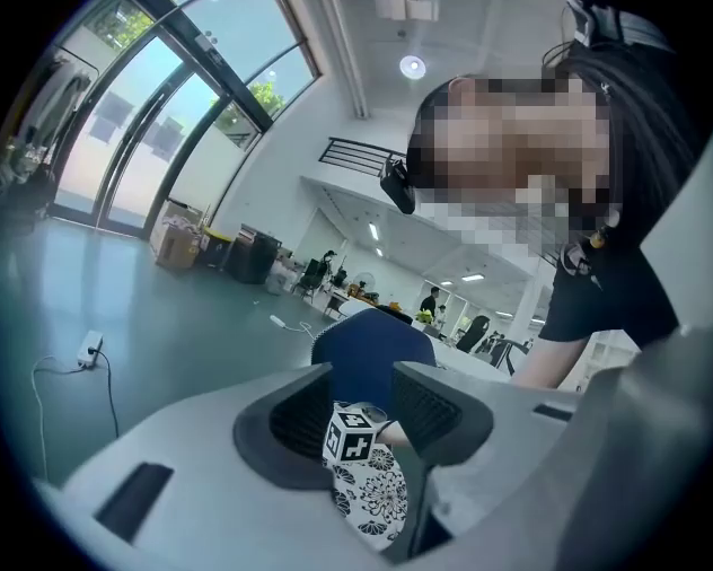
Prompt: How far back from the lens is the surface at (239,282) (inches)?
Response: Around 91.4 in.

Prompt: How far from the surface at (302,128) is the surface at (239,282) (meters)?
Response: Around 3.159 m.

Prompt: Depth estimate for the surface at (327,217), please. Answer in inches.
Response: Around 204.2 in.

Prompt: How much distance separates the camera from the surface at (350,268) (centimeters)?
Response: Around 753.0 cm.

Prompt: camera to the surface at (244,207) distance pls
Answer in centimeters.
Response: Around 252.2 cm.

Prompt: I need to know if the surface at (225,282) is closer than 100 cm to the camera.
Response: No.

